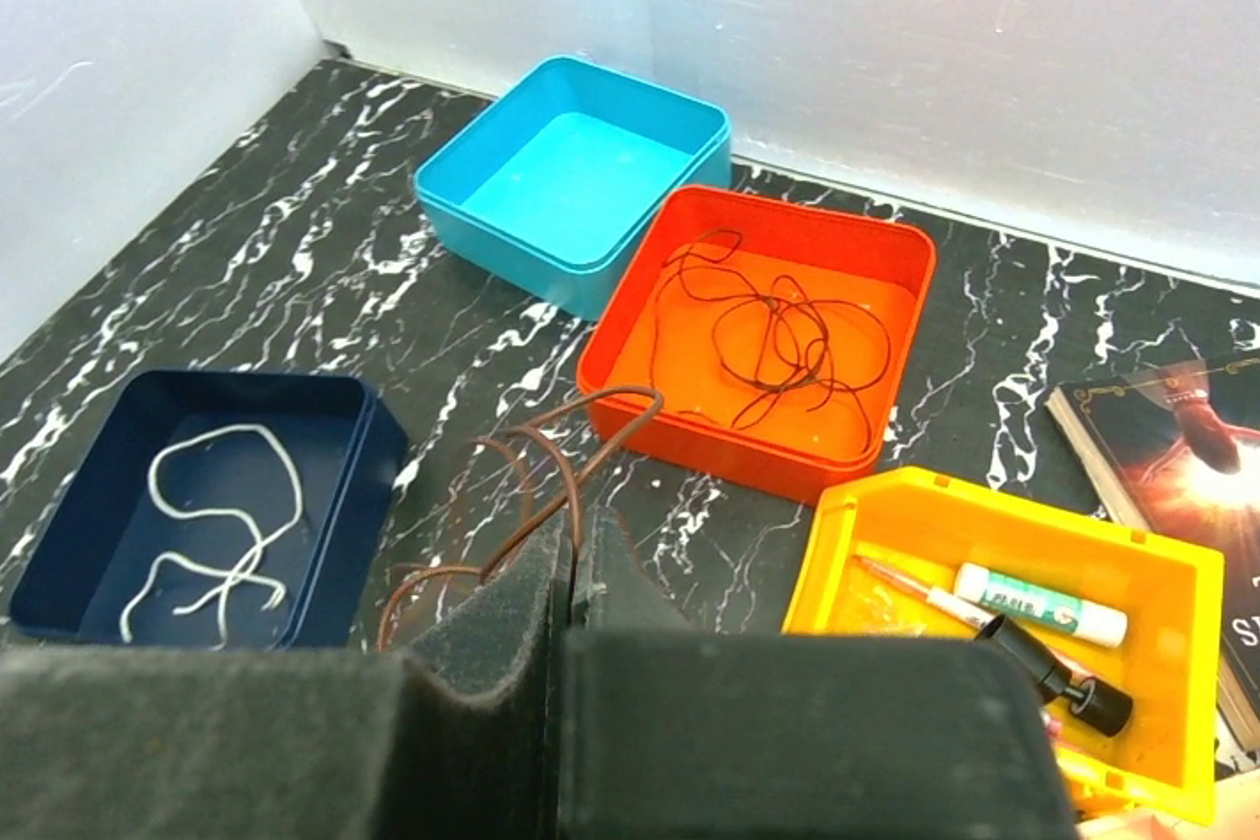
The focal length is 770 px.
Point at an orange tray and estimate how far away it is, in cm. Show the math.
Pixel: (814, 252)
Edges: (614, 292), (900, 377)
Apparent span = sqrt((900 - 614)^2 + (377 - 292)^2) = 298 px
Real span ≈ 19.4 cm
Distance = focal length * real span / apparent span = 770 * 19.4 / 298 = 50.1 cm
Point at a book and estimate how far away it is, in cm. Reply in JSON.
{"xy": [1227, 468], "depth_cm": 43.1}
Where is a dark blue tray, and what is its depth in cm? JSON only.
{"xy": [323, 412], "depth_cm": 53.9}
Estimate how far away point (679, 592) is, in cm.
45.0
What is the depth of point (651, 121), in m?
0.63
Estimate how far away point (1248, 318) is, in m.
0.49
